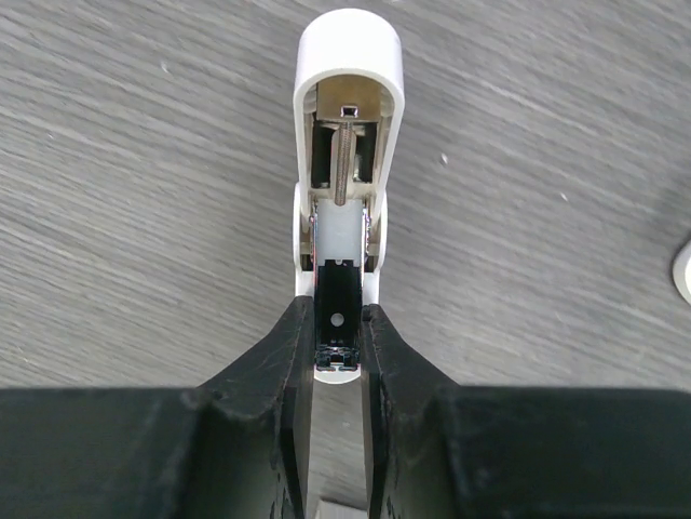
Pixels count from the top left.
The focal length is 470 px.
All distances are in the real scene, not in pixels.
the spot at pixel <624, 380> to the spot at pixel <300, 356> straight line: 13.7 centimetres
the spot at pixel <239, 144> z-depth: 15.5 centimetres
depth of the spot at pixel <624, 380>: 17.1 centimetres
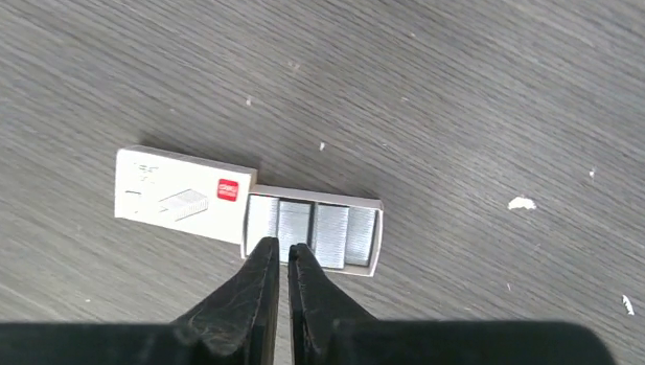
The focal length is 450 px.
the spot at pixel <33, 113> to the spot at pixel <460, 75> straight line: 17.9 centimetres
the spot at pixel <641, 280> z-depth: 19.1 centimetres
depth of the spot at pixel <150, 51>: 18.0 centimetres
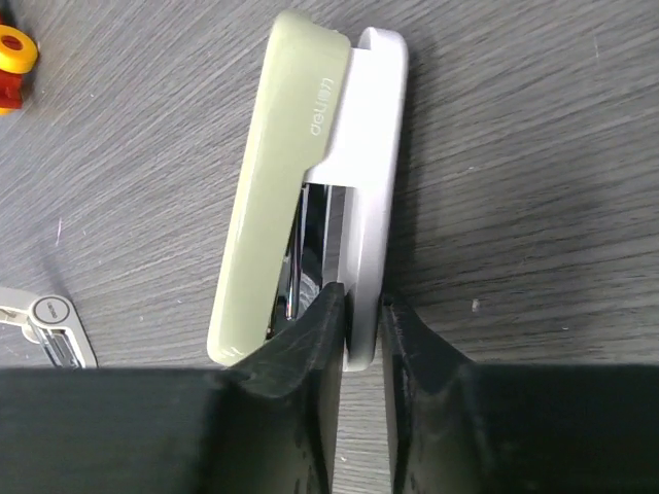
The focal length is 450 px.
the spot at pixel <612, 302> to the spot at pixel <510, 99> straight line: 6.1 centimetres
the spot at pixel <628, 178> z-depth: 10.3 centimetres
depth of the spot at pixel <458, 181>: 13.3 centimetres
